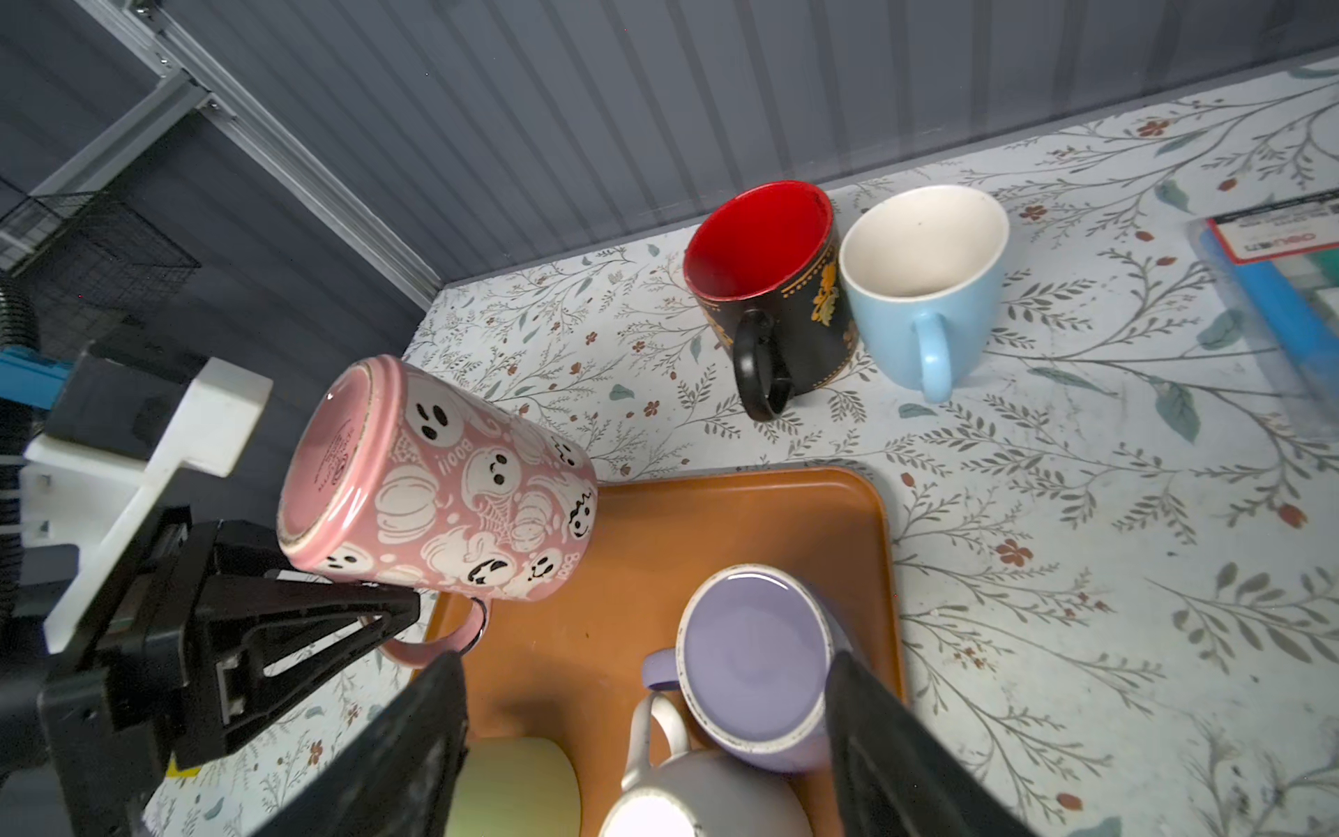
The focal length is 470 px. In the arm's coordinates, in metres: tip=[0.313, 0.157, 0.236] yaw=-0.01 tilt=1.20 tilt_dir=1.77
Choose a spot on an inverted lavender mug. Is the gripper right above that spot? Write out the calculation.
Inverted lavender mug: at (754, 653)
Where the gripper would land: (797, 741)
Offset right in the picture ≈ -0.012 m
Offset up in the picture ≈ 0.033 m
Picture right, in the arm's axes = (cos(yaw), sin(yaw)) = (cos(-0.01), sin(-0.01)) = (1.000, -0.010)
Picture up, in the arm's axes = (-sin(yaw), cos(yaw)) = (0.010, 1.000)
Move = offset right × picture right + offset up × picture up = -0.012 × (1.000, -0.010) + 0.033 × (0.010, 1.000) = (-0.012, 0.033) m
Target = tip + move = (0.313, 0.157) + (-0.012, 0.033) = (0.301, 0.190) m
Length of the move = √((-0.012)² + 0.033²) = 0.035 m
Lined up (within 0.02 m)? 0.035 ≥ 0.02, so no
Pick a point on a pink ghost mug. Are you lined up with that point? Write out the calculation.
Pink ghost mug: at (441, 485)
Where the gripper would land: (797, 741)
Offset right in the picture ≈ -0.090 m
Offset up in the picture ≈ 0.071 m
Picture right, in the arm's axes = (cos(yaw), sin(yaw)) = (cos(-0.01), sin(-0.01)) = (1.000, -0.010)
Picture up, in the arm's axes = (-sin(yaw), cos(yaw)) = (0.010, 1.000)
Move = offset right × picture right + offset up × picture up = -0.090 × (1.000, -0.010) + 0.071 × (0.010, 1.000) = (-0.089, 0.072) m
Target = tip + move = (0.313, 0.157) + (-0.089, 0.072) = (0.224, 0.229) m
Length of the move = √((-0.089)² + 0.072²) = 0.114 m
Lined up (within 0.02 m)? 0.114 ≥ 0.02, so no
